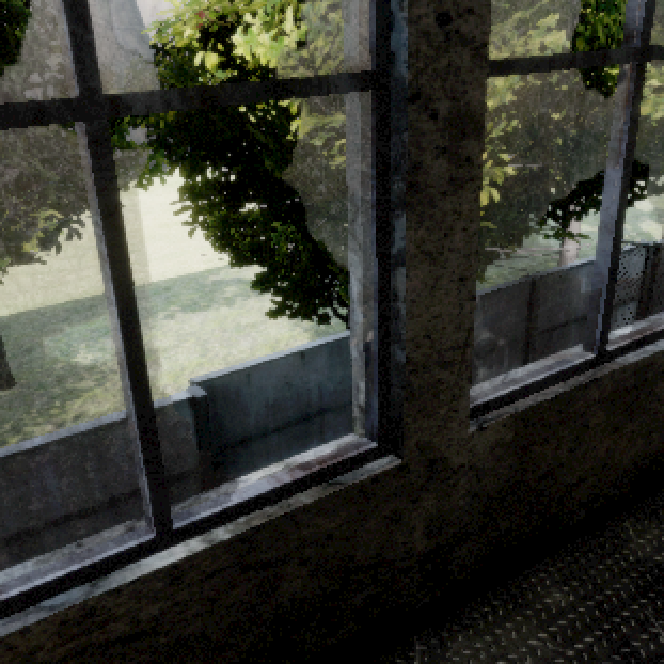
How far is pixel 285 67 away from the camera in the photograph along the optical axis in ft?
27.8

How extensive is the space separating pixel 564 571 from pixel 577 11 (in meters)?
9.99

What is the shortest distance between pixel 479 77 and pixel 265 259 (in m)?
10.3

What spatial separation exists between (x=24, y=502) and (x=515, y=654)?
5162mm

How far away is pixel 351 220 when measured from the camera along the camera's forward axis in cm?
252

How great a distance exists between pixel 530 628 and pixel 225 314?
19.6 meters

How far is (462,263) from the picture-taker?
8.24 ft

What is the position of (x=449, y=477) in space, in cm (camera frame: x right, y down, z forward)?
(47, 60, 279)

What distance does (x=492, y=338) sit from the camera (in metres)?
10.5

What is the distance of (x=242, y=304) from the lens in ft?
75.6

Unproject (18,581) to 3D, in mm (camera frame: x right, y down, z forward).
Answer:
(-924, 736, 1862)

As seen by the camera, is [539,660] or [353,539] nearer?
[353,539]

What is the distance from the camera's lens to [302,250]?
12693 mm

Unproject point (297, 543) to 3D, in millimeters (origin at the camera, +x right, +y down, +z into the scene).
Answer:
(-124, 753, 2359)

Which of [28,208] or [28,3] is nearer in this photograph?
[28,3]

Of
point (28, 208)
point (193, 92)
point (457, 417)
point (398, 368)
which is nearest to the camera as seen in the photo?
point (193, 92)

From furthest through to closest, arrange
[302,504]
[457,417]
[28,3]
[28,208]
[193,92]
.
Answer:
[28,208]
[28,3]
[457,417]
[302,504]
[193,92]

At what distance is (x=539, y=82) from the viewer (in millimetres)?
10254

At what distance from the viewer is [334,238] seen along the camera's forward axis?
9.93m

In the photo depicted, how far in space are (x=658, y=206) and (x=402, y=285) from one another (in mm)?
35647

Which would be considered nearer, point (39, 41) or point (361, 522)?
point (361, 522)

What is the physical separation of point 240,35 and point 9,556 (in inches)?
263

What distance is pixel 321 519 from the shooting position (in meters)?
2.40
